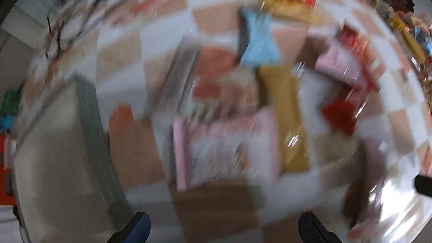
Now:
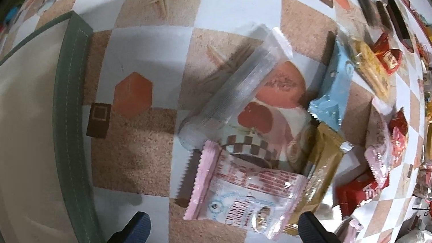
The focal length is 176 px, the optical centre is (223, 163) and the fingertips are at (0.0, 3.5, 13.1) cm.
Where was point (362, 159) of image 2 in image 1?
[326, 77]
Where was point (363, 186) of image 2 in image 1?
[344, 98]
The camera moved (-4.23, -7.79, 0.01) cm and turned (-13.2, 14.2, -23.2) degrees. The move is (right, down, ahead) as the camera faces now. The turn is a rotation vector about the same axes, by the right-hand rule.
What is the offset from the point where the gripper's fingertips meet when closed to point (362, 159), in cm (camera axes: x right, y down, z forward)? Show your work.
In image 1: (326, 77)
Lens distortion: too large to triangulate
Depth ≈ 16.2 cm
Right of the camera ≈ 16.4 cm
Down from the camera ≈ -0.5 cm
From the fingertips = (right, down, depth) - fingertips = (16.4, -0.5, 16.2) - (0.0, 3.5, 13.1) = (16.4, -4.0, 3.1) cm
Between the fingers? no
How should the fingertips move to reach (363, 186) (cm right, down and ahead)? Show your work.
In image 1: (344, 98)
Lens distortion: too large to triangulate
Depth ≈ 16.0 cm
Right of the camera ≈ 16.7 cm
Down from the camera ≈ 2.8 cm
From the fingertips = (right, down, depth) - fingertips = (16.7, 2.8, 16.0) - (0.0, 3.5, 13.1) = (16.7, -0.7, 2.9) cm
Between the fingers? no
